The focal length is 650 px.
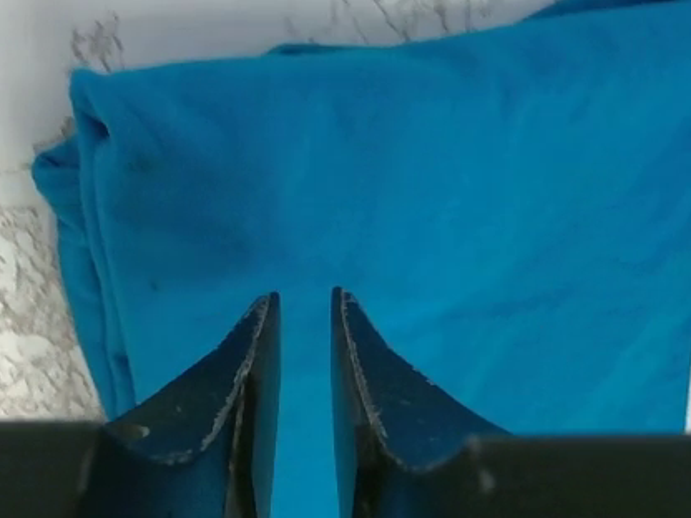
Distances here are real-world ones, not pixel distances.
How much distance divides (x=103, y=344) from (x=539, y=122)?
0.453 feet

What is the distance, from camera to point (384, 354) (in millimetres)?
107

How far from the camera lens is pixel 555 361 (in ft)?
0.83

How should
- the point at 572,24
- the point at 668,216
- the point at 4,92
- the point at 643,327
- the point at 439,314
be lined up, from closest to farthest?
the point at 4,92, the point at 572,24, the point at 439,314, the point at 668,216, the point at 643,327

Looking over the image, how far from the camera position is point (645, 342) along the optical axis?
0.27 m

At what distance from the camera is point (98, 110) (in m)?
0.13

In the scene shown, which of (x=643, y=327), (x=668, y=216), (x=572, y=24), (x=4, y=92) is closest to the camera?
(x=4, y=92)

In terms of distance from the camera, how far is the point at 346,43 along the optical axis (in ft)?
0.60

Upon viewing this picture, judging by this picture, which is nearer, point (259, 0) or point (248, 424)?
point (248, 424)

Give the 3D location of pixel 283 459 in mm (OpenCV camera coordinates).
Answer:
(-20, 65, 214)

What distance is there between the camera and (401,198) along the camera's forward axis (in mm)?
180

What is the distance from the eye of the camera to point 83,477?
3.3 centimetres

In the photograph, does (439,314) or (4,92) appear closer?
(4,92)

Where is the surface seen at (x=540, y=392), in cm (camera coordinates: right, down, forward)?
(7.5, 5.1, 25.8)

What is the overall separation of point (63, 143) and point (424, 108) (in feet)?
0.30

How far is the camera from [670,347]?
28.2 cm

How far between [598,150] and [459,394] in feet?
0.32

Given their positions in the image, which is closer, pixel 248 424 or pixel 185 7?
pixel 248 424

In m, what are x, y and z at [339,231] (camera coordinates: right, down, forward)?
(-0.002, -0.008, 0.177)

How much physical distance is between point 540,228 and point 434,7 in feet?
0.26

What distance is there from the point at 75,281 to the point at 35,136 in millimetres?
40

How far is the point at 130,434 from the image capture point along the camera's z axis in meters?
0.07

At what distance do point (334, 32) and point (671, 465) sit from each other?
164mm
